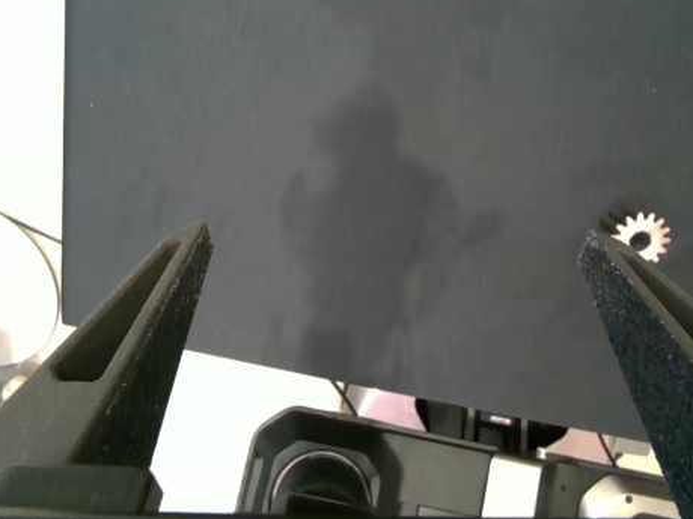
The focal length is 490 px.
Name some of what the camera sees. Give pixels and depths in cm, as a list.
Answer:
- smaller gear (639, 233): 34.6 cm

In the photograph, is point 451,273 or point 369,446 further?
point 369,446

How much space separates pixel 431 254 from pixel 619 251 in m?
0.268

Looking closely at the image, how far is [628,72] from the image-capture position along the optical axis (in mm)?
329

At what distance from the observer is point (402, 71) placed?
1.113ft

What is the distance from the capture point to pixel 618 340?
4.20 inches

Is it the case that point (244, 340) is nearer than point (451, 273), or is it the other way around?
point (451, 273)

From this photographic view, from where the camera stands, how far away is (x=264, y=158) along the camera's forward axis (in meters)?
0.364

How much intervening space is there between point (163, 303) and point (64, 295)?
37.2 centimetres

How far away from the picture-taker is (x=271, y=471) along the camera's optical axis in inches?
17.86

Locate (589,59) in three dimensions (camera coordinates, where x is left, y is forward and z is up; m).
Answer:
(-0.167, 0.329, 0.137)

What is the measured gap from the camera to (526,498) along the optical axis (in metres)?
0.474

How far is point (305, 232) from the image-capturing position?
379 mm

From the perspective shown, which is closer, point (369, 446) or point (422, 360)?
point (422, 360)

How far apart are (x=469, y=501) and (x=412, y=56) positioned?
40.4cm

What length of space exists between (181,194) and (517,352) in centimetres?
29.5

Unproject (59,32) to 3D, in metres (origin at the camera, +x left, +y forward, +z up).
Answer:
(0.204, 0.347, 0.162)

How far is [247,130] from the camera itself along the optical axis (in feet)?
1.174
